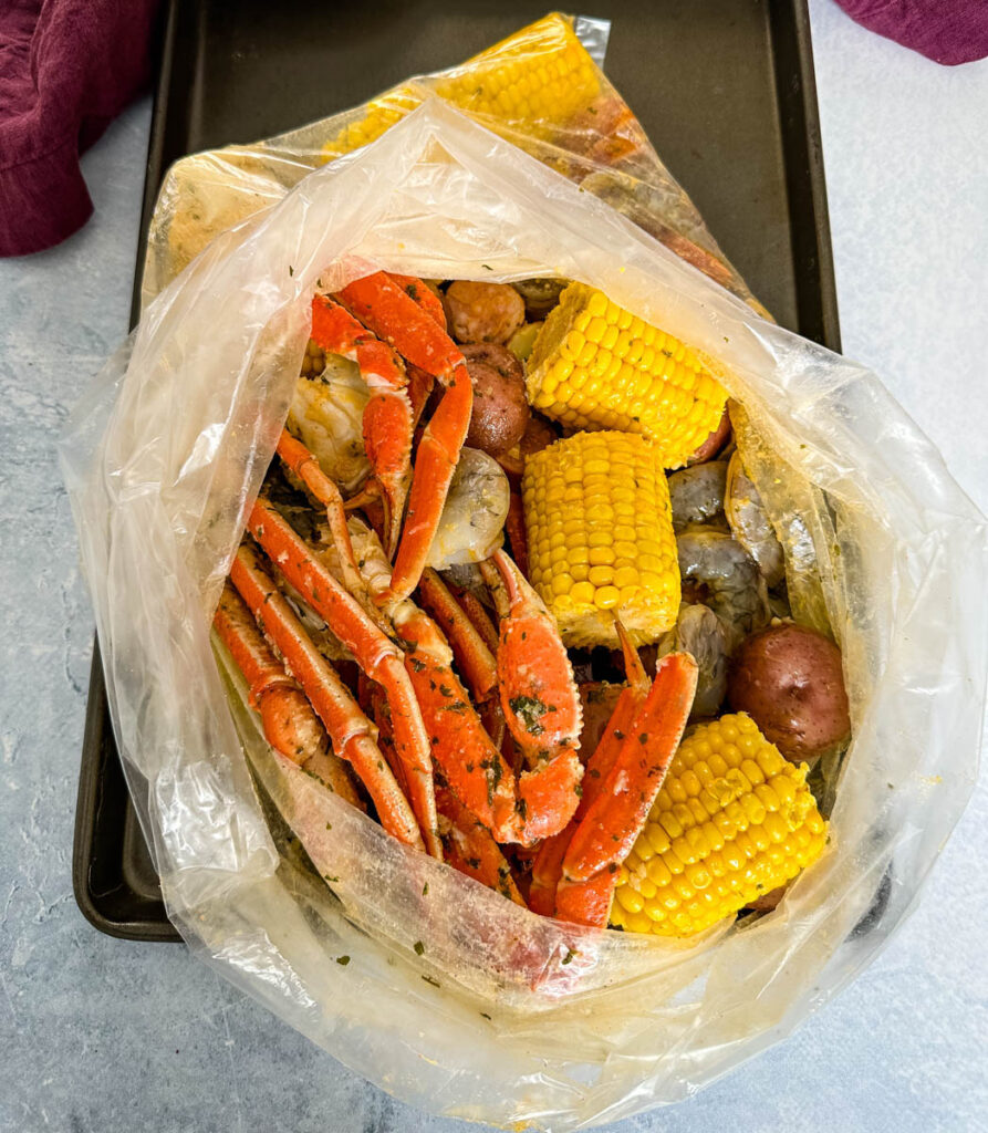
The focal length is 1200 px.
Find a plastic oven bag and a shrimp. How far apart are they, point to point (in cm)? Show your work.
Plastic oven bag: at (501, 99), depth ≈ 43.9 cm
Shrimp: at (752, 522), depth ≈ 42.2 cm
Difference across the image ≈ 17.9 cm
Depth difference = 43.9 − 42.2 = 1.7 cm
Straight-line distance = √(difference across the image² + depth difference²) = √(17.9² + 1.7²) = 18.0 cm
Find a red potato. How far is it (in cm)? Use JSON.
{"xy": [792, 689], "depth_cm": 39.3}
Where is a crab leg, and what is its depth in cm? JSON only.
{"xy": [363, 648], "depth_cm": 36.8}
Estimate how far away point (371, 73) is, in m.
0.494
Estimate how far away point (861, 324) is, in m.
0.524
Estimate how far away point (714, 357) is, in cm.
39.9
